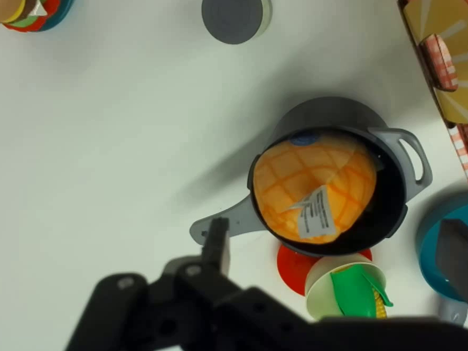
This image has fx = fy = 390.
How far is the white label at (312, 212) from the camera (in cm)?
21.3
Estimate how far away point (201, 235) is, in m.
0.343
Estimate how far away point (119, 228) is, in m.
0.436
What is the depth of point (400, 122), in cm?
34.5
